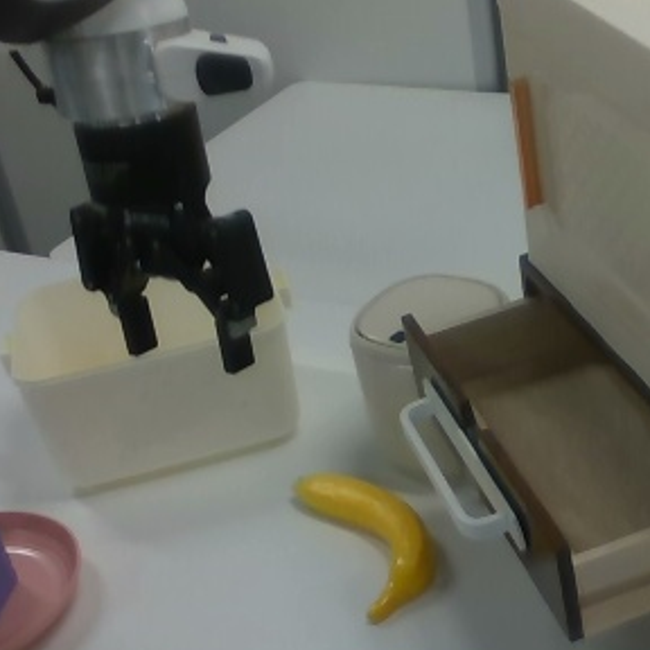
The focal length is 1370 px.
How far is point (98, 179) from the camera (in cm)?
82.6
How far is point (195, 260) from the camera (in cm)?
85.8
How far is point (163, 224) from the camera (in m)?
0.85
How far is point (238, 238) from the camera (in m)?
0.83
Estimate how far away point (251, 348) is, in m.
0.87
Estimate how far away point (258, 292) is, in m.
0.85
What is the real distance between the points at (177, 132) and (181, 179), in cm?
2.8
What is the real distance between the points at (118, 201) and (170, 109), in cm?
6.4
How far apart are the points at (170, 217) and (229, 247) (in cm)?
4.8
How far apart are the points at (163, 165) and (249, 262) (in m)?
0.08
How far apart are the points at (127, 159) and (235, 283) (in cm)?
9.6
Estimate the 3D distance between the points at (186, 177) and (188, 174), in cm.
0.2
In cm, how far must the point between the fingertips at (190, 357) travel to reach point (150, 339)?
4.4
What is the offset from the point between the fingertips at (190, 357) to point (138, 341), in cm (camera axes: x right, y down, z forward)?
-3.9, -1.1, 1.9
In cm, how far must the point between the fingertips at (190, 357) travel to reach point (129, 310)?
5.4
